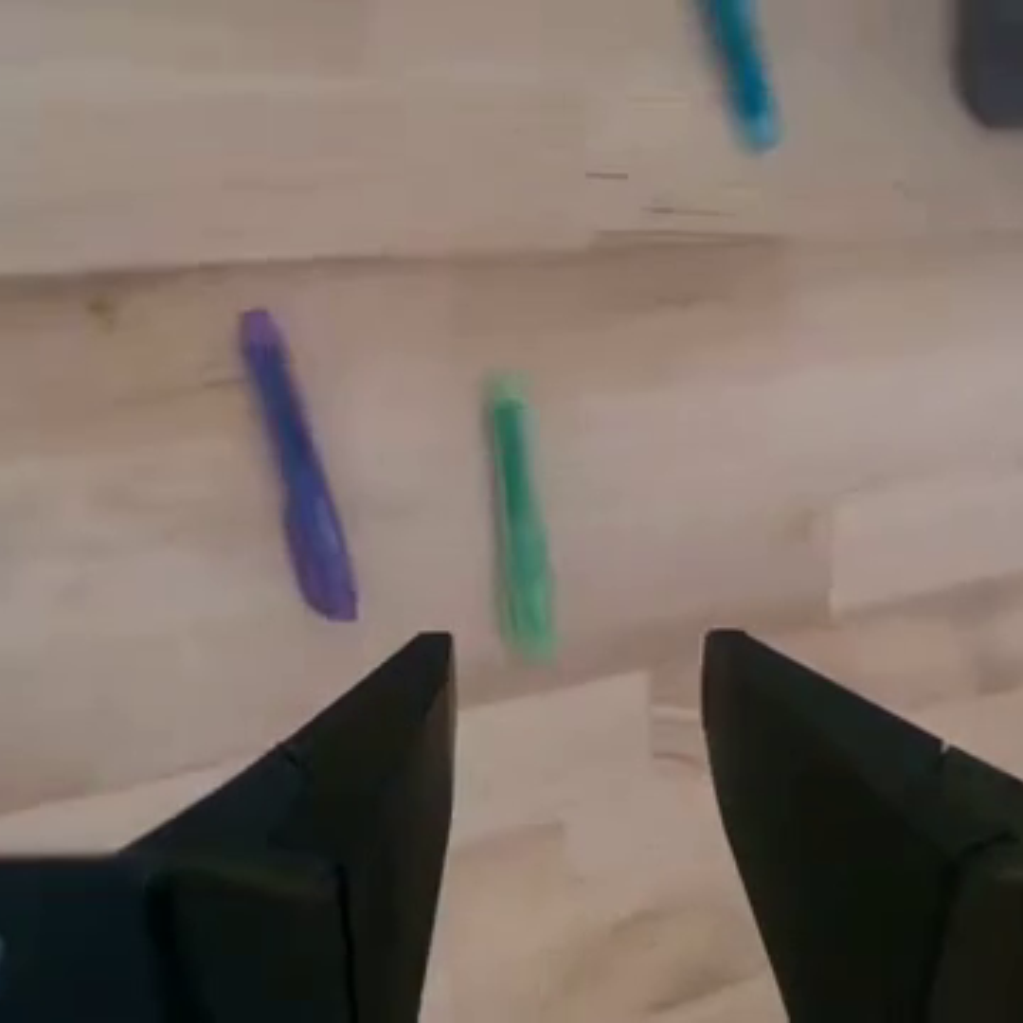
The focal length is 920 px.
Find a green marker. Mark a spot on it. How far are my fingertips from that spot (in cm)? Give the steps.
Where the fingertips would meet: at (587, 681), depth: about 11.0 cm
Green marker: at (529, 620), depth: about 29.5 cm
Ahead = object depth - fingertip depth = 29.5 - 11.0 = 18.5 cm
Right of the fingertips: about -0.1 cm
Down from the fingertips: about 1.3 cm
Total distance = sqrt(ahead^2 + right^2 + down^2) = sqrt(18.5^2 + (-0.1)^2 + 1.3^2) = 18.5 cm
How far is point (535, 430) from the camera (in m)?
0.28
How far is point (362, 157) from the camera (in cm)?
25.0
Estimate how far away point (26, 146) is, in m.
0.22
